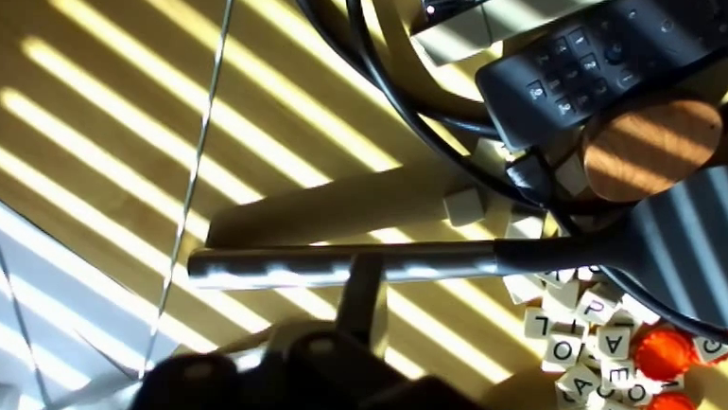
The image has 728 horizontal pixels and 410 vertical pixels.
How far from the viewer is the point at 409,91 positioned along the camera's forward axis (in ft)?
1.151

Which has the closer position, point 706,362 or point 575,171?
point 575,171

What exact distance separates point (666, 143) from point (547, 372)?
0.152m

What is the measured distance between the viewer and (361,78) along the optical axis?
1.159ft

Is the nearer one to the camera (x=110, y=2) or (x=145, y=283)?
(x=110, y=2)

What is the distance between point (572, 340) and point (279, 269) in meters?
0.166

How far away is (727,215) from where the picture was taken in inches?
12.98

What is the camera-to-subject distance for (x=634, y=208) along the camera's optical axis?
0.351 meters

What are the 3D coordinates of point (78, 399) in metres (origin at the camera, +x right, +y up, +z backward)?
(-0.157, -0.108, -0.411)

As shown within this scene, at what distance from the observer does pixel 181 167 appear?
372 mm

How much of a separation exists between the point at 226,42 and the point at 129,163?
8.1 cm

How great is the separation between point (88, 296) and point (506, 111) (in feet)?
0.801

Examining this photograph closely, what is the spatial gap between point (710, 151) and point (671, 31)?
0.063 meters

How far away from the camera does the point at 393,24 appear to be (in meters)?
0.343

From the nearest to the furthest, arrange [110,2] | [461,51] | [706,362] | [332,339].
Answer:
1. [332,339]
2. [461,51]
3. [110,2]
4. [706,362]

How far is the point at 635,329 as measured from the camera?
382 mm

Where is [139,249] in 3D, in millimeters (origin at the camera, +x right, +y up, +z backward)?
(-118, -23, -386)

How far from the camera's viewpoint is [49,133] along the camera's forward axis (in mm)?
371

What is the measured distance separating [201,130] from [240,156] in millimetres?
23

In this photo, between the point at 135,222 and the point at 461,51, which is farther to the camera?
the point at 135,222

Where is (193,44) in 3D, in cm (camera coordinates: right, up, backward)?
(-8.3, 7.9, -35.3)

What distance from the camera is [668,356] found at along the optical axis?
0.380 metres

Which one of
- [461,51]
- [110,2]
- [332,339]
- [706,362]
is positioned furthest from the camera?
[706,362]
